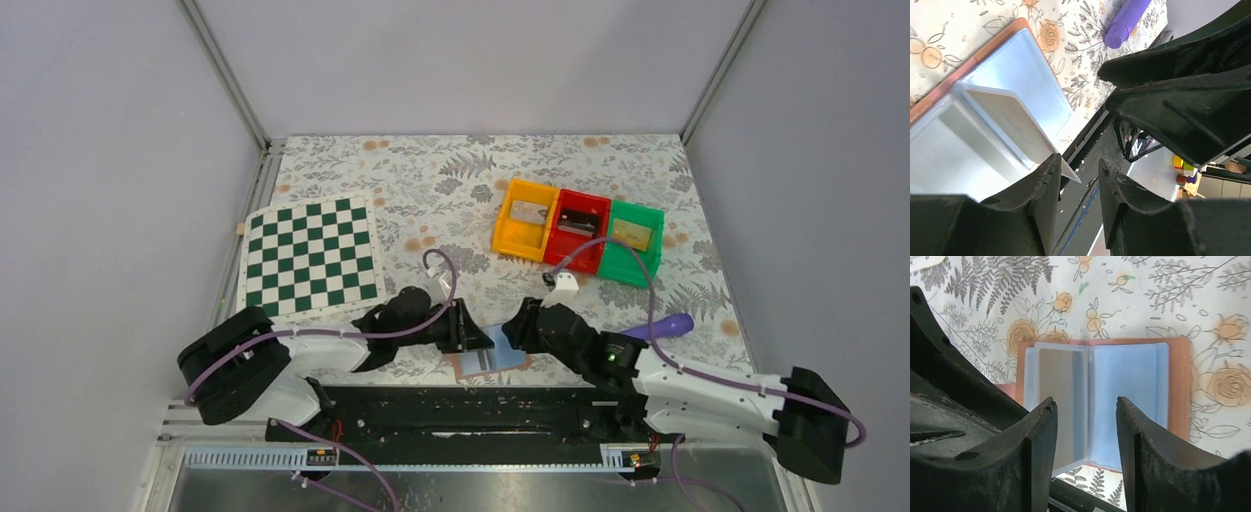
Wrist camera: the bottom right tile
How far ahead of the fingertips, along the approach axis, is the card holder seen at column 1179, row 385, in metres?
0.041m along the approach axis.
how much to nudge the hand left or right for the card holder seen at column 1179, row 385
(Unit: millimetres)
67mm right or so.
